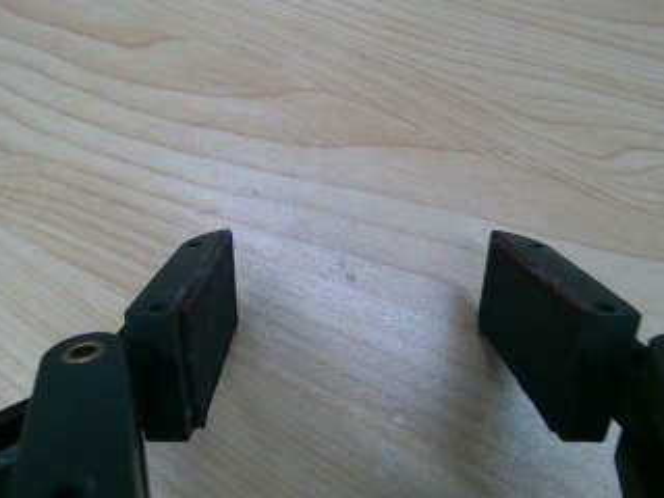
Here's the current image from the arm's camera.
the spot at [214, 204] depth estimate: 121 millimeters.
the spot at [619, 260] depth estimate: 117 millimeters.
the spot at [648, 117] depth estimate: 142 millimeters.
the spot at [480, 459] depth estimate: 93 millimeters.
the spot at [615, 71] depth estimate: 152 millimeters.
